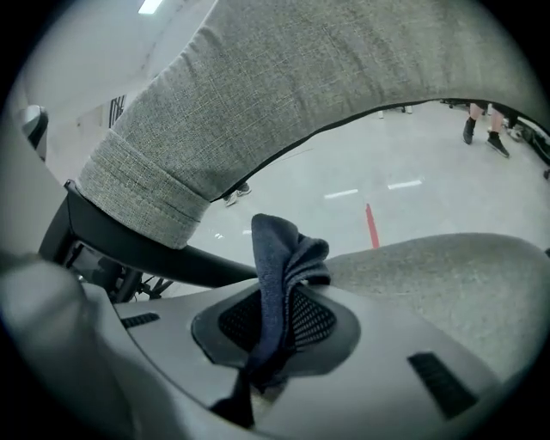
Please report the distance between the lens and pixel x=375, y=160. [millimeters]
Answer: 874 millimeters.
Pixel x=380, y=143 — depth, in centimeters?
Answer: 98.1 centimeters.
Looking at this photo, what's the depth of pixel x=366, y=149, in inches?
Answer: 40.0 inches.
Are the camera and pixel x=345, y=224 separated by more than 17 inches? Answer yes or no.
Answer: Yes.
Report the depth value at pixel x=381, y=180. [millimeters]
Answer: 717 millimeters.
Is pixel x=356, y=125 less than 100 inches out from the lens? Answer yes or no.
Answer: Yes.
